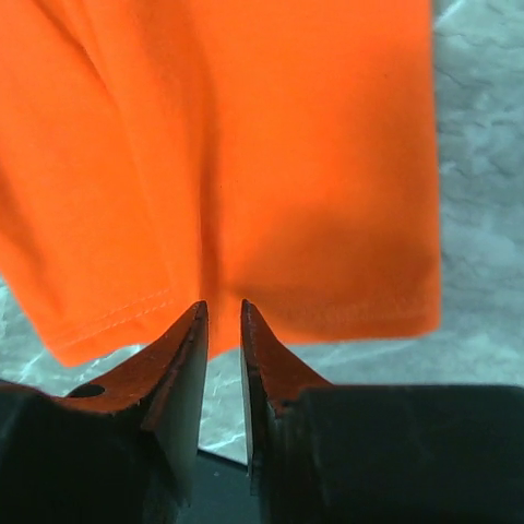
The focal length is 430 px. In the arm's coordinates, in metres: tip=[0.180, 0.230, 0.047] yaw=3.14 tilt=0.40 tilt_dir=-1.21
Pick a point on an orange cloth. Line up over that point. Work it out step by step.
Orange cloth: at (145, 157)
Where the gripper would land: (237, 267)
Error right in the picture: about -0.033 m
Error up in the picture: about 0.046 m
Picture right, in the arm's axes = (cos(yaw), sin(yaw)) = (cos(3.14), sin(3.14)) = (-1.000, 0.002)
Picture up, in the arm's axes = (-sin(yaw), cos(yaw)) = (-0.002, -1.000)
Move = error right * picture right + error up * picture up = -0.033 * (-1.000, 0.002) + 0.046 * (-0.002, -1.000) = (0.033, -0.046) m
Goal = tip + move = (0.180, 0.230) + (0.033, -0.046) = (0.213, 0.184) m
Distance to move = sqrt(0.033^2 + (-0.046)^2) = 0.057 m
Lined up before the move (within 0.02 m)? 0.057 >= 0.02, so no
